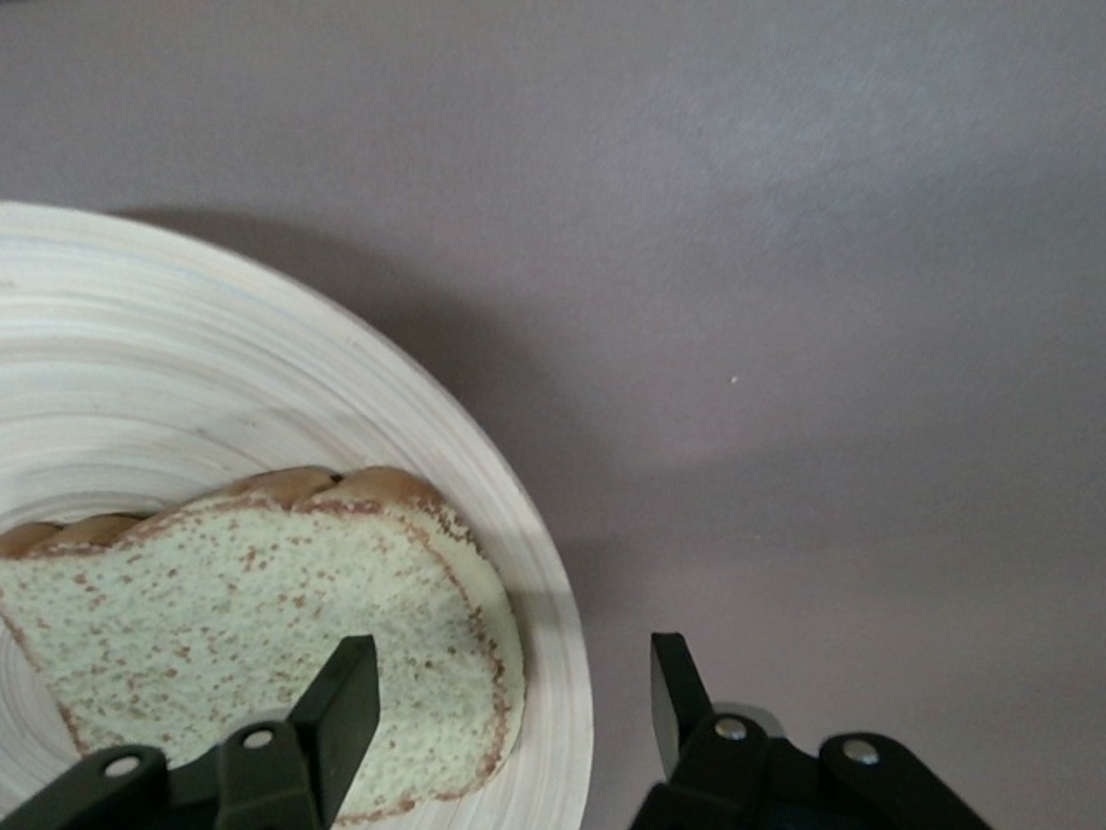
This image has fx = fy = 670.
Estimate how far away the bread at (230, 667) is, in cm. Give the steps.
Real span ≈ 13.5 cm
Edges: (59, 705), (510, 607)
Span in pixels = √((510 - 59)² + (705 - 607)²) = 462 px
Depth = focal length × real span / span in pixels = 670 × 13.5 / 462 = 19.6 cm
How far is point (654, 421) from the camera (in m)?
0.219
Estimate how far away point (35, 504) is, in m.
0.190
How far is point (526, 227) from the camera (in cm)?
20.2
